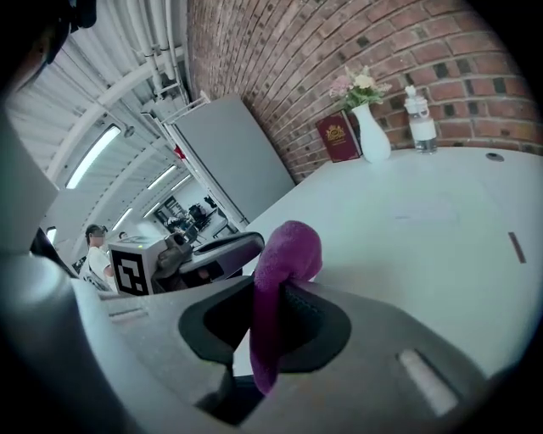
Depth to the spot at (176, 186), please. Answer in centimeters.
435.0 cm

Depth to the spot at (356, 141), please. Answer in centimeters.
44.6 cm

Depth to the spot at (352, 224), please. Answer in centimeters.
24.8 cm

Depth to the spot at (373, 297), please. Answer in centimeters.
12.4 cm

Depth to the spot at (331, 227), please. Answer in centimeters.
28.2 cm

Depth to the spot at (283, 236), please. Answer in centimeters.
11.2 cm

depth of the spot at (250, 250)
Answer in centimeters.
14.8 cm

